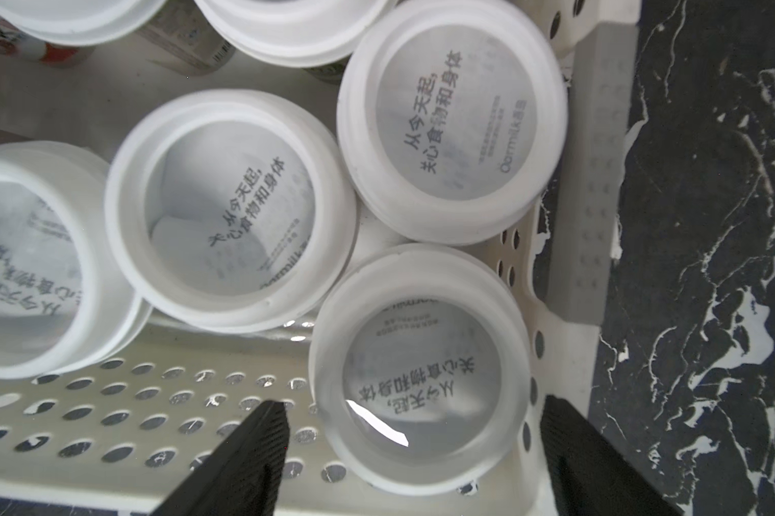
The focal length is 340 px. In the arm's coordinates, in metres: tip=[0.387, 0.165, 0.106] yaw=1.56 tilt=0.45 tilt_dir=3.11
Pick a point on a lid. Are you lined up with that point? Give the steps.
Lid: pixel (452, 93)
Spot straight below the gripper: (418, 407)
Offset right in the image ≈ 0.010 m
Offset up in the image ≈ 0.087 m
Image right, in the arm's axes = (cos(yaw), sin(yaw)) = (cos(1.56), sin(1.56)) = (0.011, 1.000)
Image up, in the arm's axes = (-sin(yaw), cos(yaw)) = (-1.000, 0.011)
Move = offset right * image right + offset up * image up = 0.010 * (0.011, 1.000) + 0.087 * (-1.000, 0.011) = (-0.087, 0.011) m
Goal = tip + move = (0.387, 0.165) + (-0.087, 0.011) = (0.300, 0.176) m
Distance to move = sqrt((-0.087)^2 + 0.011^2) = 0.088 m
Lined up (within 0.02 m)? 0.088 >= 0.02, so no
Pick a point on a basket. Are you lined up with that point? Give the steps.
Basket: pixel (99, 435)
Spot straight below the gripper: (418, 407)
Offset right in the image ≈ -0.116 m
Offset up in the image ≈ -0.022 m
Image right, in the arm's axes = (cos(yaw), sin(yaw)) = (cos(1.56), sin(1.56)) = (0.011, 1.000)
Image up, in the arm's axes = (-sin(yaw), cos(yaw)) = (-1.000, 0.011)
Move = offset right * image right + offset up * image up = -0.116 * (0.011, 1.000) + (-0.022) * (-1.000, 0.011) = (0.021, -0.116) m
Goal = tip + move = (0.387, 0.165) + (0.021, -0.116) = (0.408, 0.049) m
Distance to move = sqrt(0.021^2 + (-0.116)^2) = 0.118 m
Lined up (within 0.02 m)? 0.118 >= 0.02, so no
